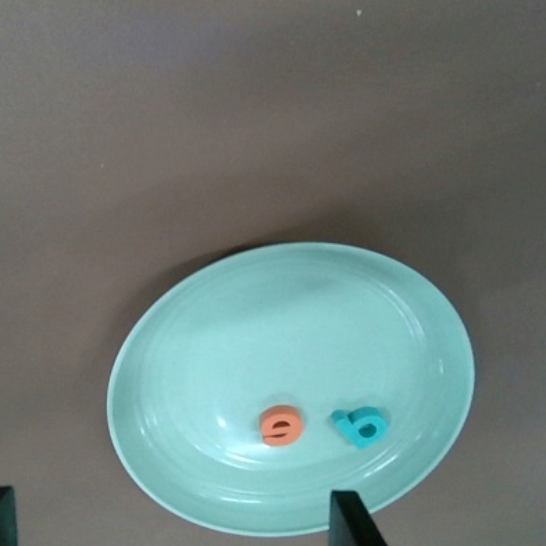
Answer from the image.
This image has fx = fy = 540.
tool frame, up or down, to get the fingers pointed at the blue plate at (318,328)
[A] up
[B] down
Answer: [A] up
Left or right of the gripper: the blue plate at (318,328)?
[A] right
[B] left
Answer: [A] right
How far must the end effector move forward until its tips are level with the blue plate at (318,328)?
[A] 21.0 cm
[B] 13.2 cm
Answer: [B] 13.2 cm
